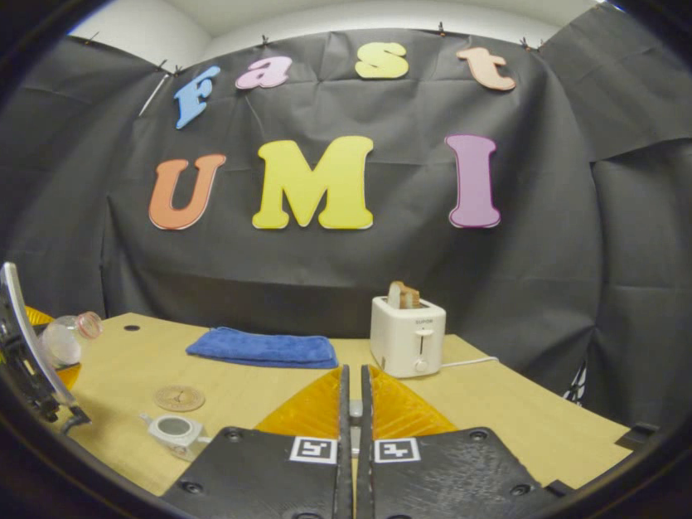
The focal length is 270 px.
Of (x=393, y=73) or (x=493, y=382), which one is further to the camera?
(x=393, y=73)

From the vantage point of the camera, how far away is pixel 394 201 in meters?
0.732

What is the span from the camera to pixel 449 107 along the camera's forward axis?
700 mm

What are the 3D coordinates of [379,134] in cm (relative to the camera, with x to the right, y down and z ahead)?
(9.7, -42.7, 74.3)

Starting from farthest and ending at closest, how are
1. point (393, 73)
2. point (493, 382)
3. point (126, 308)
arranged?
point (126, 308) > point (393, 73) > point (493, 382)

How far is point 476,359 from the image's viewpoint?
57.5 cm

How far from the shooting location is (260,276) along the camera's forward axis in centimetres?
78.7

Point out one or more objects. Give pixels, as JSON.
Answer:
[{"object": "bottle", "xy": [67, 335]}, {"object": "teapot", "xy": [175, 430]}]

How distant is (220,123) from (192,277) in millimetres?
638

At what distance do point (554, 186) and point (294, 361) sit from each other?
0.913 metres

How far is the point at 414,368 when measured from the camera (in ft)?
1.621

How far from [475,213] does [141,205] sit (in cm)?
118.0

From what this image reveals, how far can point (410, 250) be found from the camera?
2.385 feet

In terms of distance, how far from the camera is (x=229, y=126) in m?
0.820

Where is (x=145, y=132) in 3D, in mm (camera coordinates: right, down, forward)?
(-907, -661, 853)

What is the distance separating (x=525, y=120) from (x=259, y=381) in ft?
3.606

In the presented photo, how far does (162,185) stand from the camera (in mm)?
835

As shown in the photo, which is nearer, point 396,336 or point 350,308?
point 396,336
